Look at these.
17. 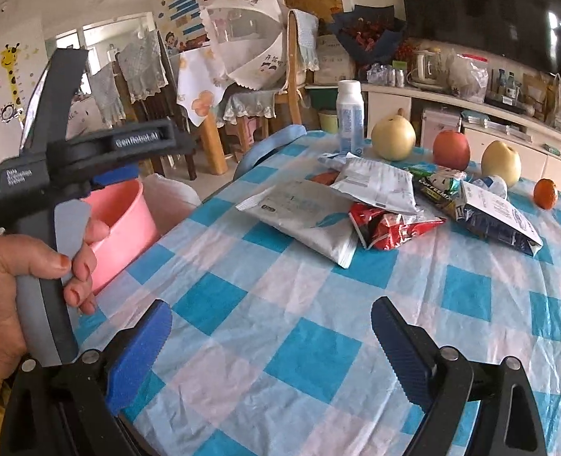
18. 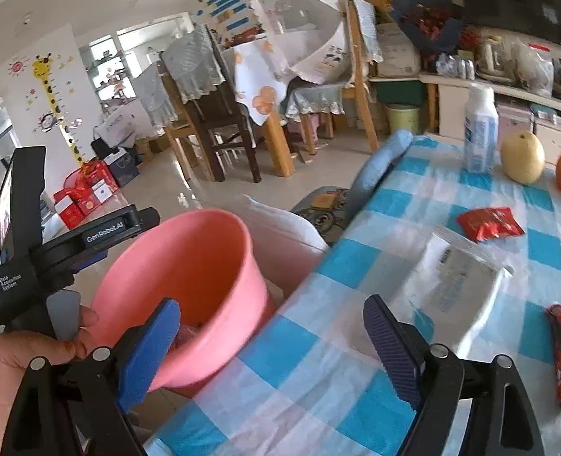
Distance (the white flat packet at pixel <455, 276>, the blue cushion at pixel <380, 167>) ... 9.1 inches
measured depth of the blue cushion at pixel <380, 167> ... 14.5 inches
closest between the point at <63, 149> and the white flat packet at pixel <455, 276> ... the white flat packet at pixel <455, 276>
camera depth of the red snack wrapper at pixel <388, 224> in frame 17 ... 9.4 inches
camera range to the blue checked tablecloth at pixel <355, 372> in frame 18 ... 6.5 inches
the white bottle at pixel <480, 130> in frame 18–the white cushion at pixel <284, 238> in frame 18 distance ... 12.6 inches
